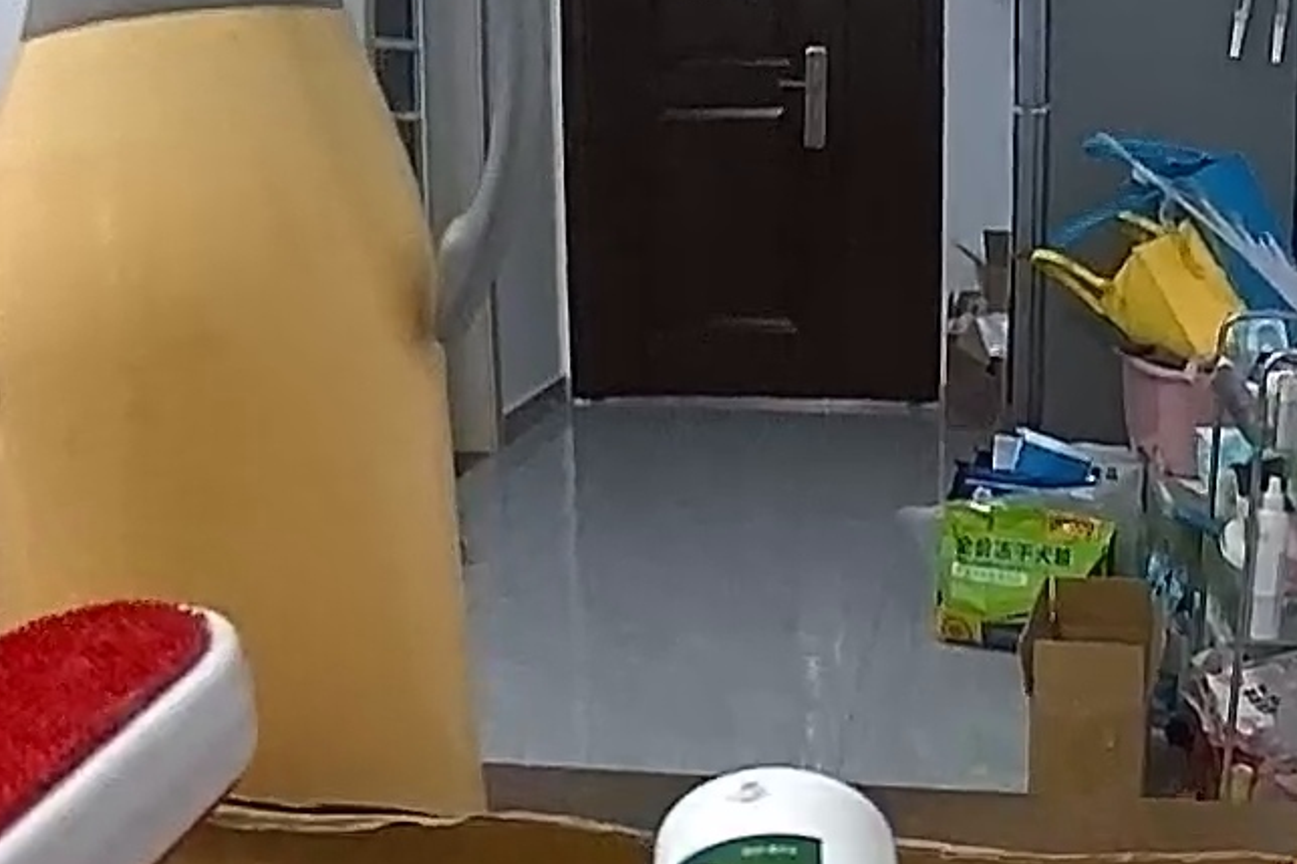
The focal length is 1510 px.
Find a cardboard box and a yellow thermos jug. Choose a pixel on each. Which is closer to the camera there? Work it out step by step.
Cardboard box: at (1092, 631), depth ≈ 205.9 cm
Yellow thermos jug: at (208, 305), depth ≈ 34.4 cm
Depths: 34.4 < 205.9
Answer: yellow thermos jug
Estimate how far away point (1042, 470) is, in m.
2.814
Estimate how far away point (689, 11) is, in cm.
433.3
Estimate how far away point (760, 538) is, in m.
3.505
